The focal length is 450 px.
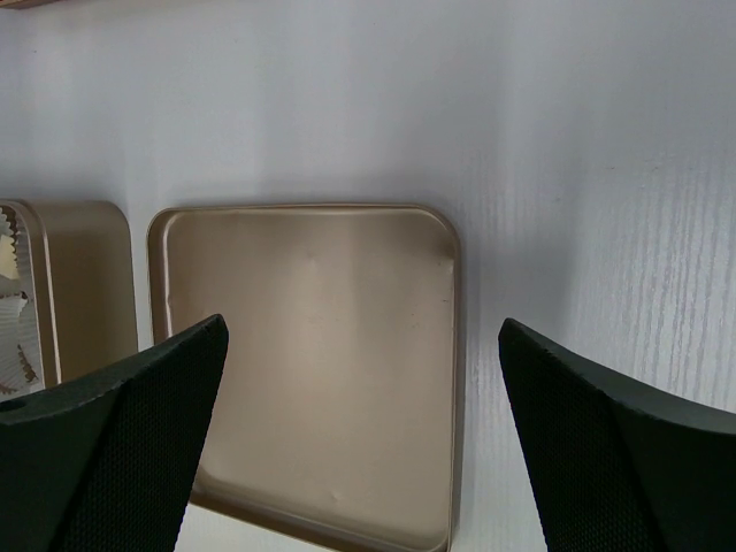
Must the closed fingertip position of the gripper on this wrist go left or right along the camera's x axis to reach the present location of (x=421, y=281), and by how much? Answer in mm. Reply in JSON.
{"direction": "right", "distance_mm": 28}

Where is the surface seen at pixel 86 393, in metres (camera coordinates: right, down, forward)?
(-0.053, 0.022, 0.084)

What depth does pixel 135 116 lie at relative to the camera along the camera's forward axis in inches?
10.74

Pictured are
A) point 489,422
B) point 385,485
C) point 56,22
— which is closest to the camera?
point 489,422

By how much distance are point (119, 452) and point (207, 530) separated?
0.256 meters

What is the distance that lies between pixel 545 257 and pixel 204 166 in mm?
191

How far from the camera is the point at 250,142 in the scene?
0.801 feet

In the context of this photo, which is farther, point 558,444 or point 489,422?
point 489,422

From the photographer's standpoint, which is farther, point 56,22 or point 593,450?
point 56,22

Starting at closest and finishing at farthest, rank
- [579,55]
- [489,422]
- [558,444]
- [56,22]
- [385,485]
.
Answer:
[558,444]
[579,55]
[489,422]
[385,485]
[56,22]

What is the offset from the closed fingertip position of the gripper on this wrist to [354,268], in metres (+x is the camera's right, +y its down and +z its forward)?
(-0.005, -0.022, 0.081)

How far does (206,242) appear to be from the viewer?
0.264m

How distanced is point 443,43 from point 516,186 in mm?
72

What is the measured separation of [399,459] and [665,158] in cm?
18.4

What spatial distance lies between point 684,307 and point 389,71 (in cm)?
16.3

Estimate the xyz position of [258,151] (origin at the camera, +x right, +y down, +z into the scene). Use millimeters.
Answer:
(-60, -67, 243)

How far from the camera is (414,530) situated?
0.237 meters

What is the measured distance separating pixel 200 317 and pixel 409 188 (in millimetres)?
152

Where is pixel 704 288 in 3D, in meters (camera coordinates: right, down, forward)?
(0.131, 0.005, 0.174)

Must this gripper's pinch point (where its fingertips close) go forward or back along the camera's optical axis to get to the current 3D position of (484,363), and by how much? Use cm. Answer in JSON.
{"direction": "forward", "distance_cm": 6.2}

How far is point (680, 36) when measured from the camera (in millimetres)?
167

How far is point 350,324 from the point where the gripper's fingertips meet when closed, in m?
0.087

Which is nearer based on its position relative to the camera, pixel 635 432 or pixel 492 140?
pixel 635 432

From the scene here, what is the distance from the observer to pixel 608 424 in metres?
0.083

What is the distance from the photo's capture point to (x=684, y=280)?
0.176 metres

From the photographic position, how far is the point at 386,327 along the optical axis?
228 mm

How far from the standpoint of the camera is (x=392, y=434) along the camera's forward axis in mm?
235
